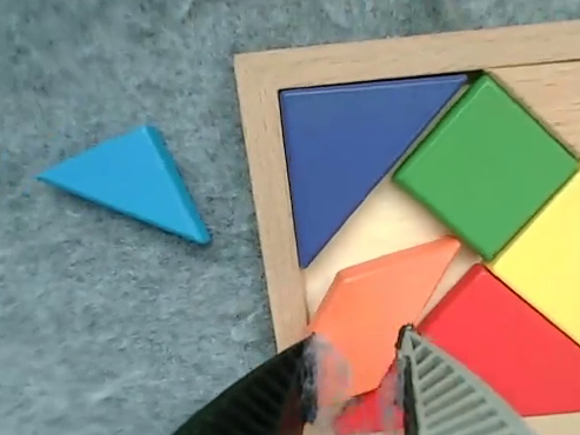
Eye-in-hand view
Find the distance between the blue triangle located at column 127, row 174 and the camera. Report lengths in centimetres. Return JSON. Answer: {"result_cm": 14.1}
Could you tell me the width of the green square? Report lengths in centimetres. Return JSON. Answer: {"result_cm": 3.5}
